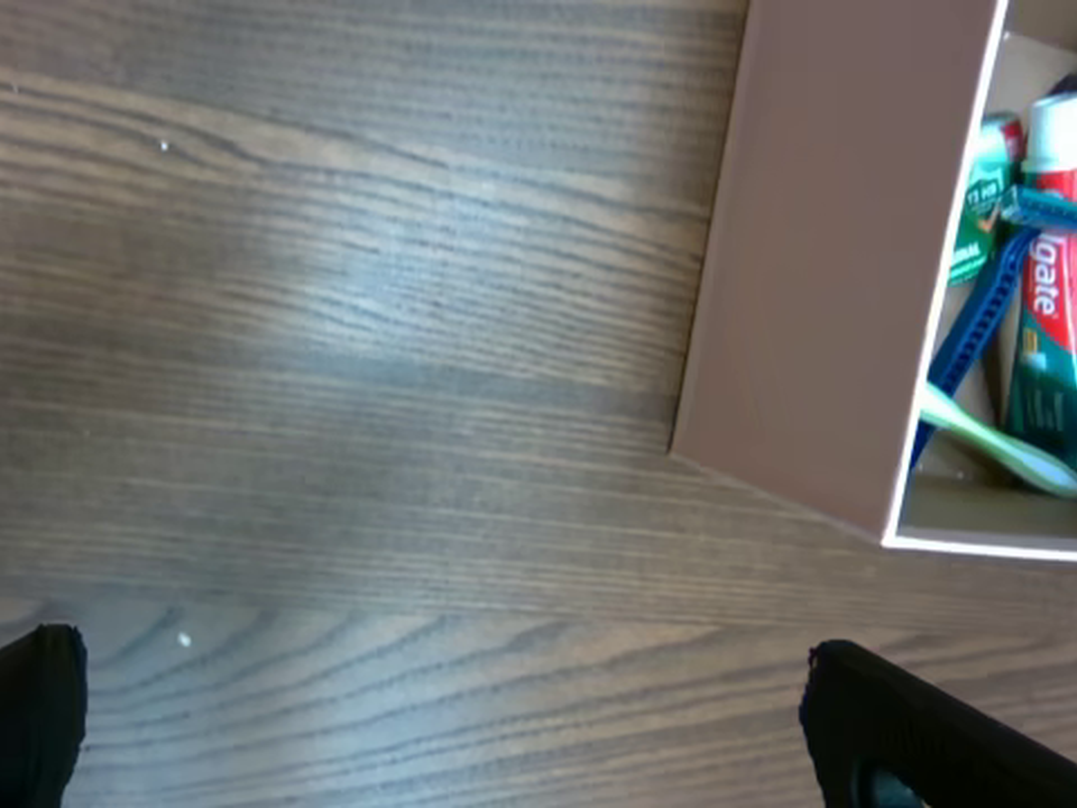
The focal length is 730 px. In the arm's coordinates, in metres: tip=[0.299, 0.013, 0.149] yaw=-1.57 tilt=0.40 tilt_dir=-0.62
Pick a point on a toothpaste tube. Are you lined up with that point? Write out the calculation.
Toothpaste tube: at (1048, 396)
Where the gripper would land: (335, 444)
Gap right in the image ≈ 0.278 m
Gap up in the image ≈ 0.014 m
Image right, in the arm's axes = (cos(yaw), sin(yaw)) = (cos(-1.57), sin(-1.57)) = (0.001, -1.000)
Image up, in the arm's axes = (-sin(yaw), cos(yaw)) = (1.000, 0.001)
Move = gap right × image right + gap up × image up = 0.278 × (0.001, -1.000) + 0.014 × (1.000, 0.001) = (0.014, -0.278) m
New position = tip + move = (0.299, 0.013) + (0.014, -0.278) = (0.313, -0.265) m
Length of the move = √(0.014² + (-0.278)²) = 0.278 m
Lined up (within 0.02 m)? 0.278 ≥ 0.02, so no
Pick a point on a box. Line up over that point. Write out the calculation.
Box: at (876, 77)
Where the gripper would land: (335, 444)
Gap right in the image ≈ 0.142 m
Gap up in the image ≈ 0.110 m
Image right, in the arm's axes = (cos(yaw), sin(yaw)) = (cos(-1.57), sin(-1.57)) = (0.001, -1.000)
Image up, in the arm's axes = (-sin(yaw), cos(yaw)) = (1.000, 0.001)
Move = gap right × image right + gap up × image up = 0.142 × (0.001, -1.000) + 0.110 × (1.000, 0.001) = (0.110, -0.142) m
New position = tip + move = (0.299, 0.013) + (0.110, -0.142) = (0.409, -0.129) m
Length of the move = √(0.110² + (-0.142)²) = 0.180 m
Lined up to begin with (within 0.02 m)? 0.180 ≥ 0.02, so no
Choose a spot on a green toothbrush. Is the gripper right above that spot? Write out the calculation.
Green toothbrush: at (1044, 472)
Where the gripper would land: (335, 444)
Gap right in the image ≈ 0.279 m
Gap up in the image ≈ -0.016 m
Image right, in the arm's axes = (cos(yaw), sin(yaw)) = (cos(-1.57), sin(-1.57)) = (0.001, -1.000)
Image up, in the arm's axes = (-sin(yaw), cos(yaw)) = (1.000, 0.001)
Move = gap right × image right + gap up × image up = 0.279 × (0.001, -1.000) + (-0.016) × (1.000, 0.001) = (-0.016, -0.279) m
New position = tip + move = (0.299, 0.013) + (-0.016, -0.279) = (0.283, -0.266) m
Length of the move = √((-0.016)² + (-0.279)²) = 0.279 m
Lined up (within 0.02 m)? 0.279 ≥ 0.02, so no
